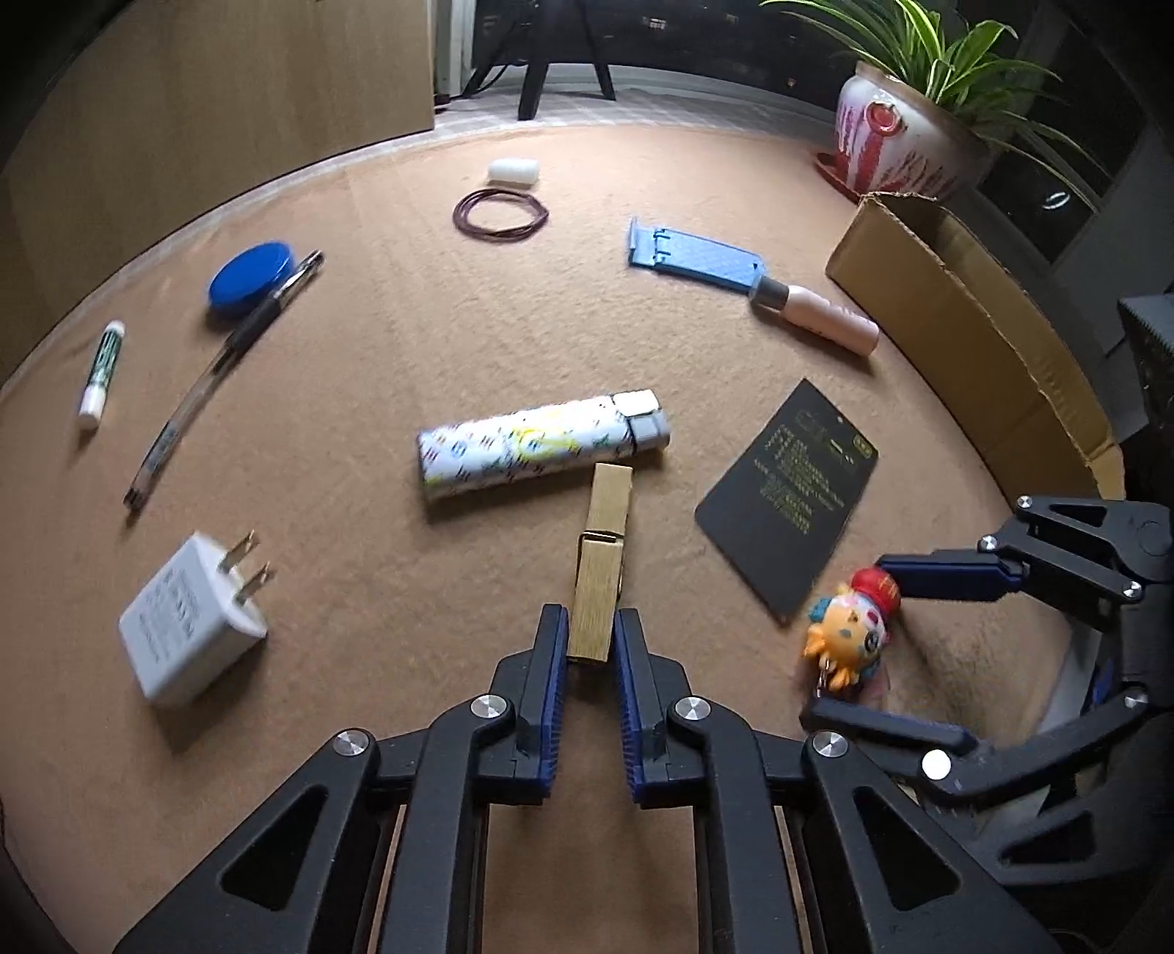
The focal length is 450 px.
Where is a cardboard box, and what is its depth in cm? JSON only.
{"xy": [907, 260], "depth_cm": 17.5}
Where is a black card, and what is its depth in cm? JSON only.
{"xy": [776, 514], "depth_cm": 15.3}
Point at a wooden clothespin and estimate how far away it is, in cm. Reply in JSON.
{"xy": [601, 544], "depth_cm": 12.7}
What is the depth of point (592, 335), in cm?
17.4
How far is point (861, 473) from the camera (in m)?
0.168
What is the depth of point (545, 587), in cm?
13.1
